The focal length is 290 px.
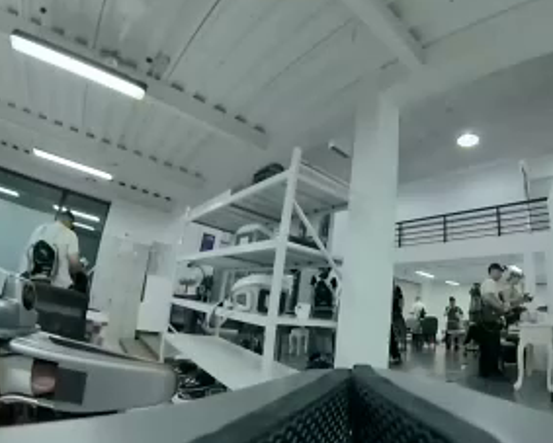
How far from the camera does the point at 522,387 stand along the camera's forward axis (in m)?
2.259

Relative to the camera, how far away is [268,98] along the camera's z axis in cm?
271.5

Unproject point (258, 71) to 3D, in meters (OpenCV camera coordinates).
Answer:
(-0.188, -1.261, 2.381)

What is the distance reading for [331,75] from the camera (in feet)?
7.372

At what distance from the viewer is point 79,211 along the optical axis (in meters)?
5.074

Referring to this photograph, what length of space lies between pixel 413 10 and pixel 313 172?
48.68 inches

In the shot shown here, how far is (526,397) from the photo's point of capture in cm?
196.1

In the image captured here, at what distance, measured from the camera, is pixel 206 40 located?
7.025 ft

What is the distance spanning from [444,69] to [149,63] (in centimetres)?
242.6

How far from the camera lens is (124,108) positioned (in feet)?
10.562

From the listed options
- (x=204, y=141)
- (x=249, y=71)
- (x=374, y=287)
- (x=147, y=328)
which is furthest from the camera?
(x=147, y=328)

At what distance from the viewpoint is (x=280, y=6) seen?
1.730 metres

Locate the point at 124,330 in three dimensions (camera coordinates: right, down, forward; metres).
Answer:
(-2.801, 1.921, 5.131)

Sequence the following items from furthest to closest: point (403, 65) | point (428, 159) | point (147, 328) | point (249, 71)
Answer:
point (428, 159)
point (147, 328)
point (249, 71)
point (403, 65)

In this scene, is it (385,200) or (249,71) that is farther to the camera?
(249,71)

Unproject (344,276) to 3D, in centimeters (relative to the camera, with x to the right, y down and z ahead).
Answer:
(40.3, 33.3, 172.6)

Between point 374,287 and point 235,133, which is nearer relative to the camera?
point 374,287

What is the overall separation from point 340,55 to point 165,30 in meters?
1.374

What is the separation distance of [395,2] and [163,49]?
1851 millimetres

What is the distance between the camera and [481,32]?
1.361 meters

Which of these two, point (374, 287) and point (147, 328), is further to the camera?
point (147, 328)

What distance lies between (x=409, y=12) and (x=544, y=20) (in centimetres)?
83.3

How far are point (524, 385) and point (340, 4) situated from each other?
4.124 m
